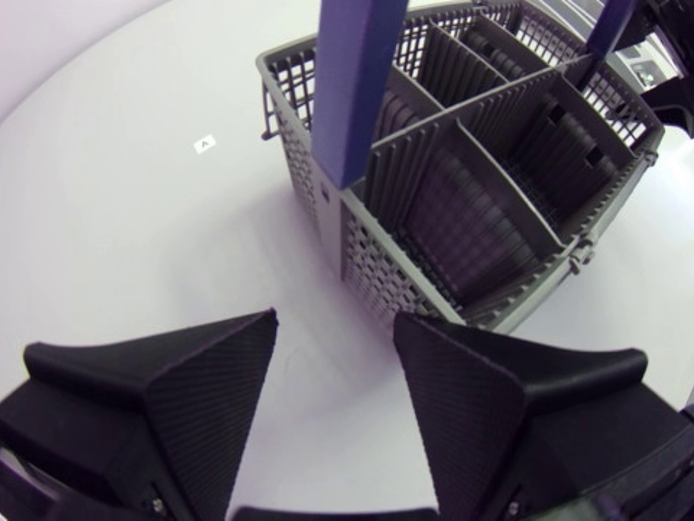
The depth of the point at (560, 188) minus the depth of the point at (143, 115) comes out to -4.6cm.
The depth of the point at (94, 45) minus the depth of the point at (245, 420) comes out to 23.4cm.
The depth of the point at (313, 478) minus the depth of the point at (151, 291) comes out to -3.4cm.
